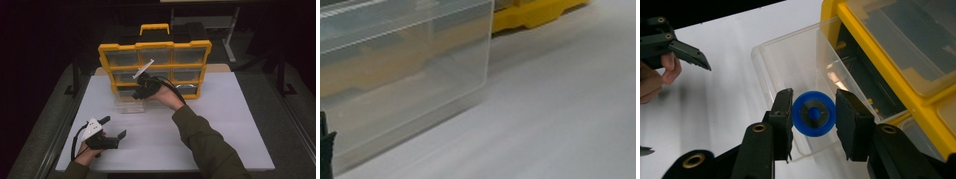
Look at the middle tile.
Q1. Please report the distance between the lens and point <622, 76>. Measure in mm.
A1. around 301 mm

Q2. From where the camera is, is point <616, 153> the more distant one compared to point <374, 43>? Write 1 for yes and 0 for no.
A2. 1

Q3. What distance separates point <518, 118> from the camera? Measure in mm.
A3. around 248 mm

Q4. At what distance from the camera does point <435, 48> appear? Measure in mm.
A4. around 194 mm

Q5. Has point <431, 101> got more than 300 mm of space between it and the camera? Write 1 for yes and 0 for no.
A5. 0

